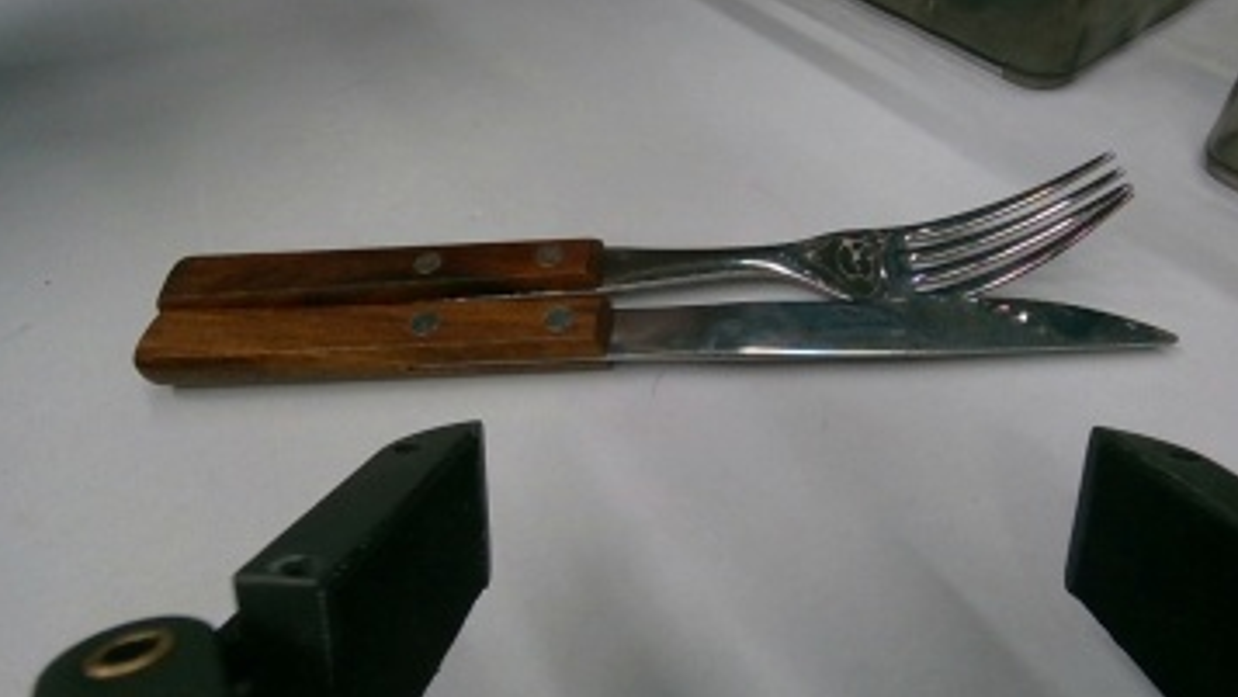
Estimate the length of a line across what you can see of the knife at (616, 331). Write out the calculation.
Actual size ~ 19.1 cm
Endpoints: (136, 349), (1106, 313)
Apparent size = sqrt((1106 - 136)**2 + (349 - 313)**2) = 971 px
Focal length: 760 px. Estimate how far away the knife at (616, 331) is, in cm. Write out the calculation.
Distance = focal length * actual size / apparent size = 760 * 19.1 / 971 = 14.9 cm
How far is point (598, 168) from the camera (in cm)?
18.7
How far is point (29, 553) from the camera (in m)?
0.138
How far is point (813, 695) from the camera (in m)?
0.110
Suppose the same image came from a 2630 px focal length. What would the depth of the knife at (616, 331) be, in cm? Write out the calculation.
Distance = focal length * actual size / apparent size = 2630 * 19.1 / 971 = 51.7 cm
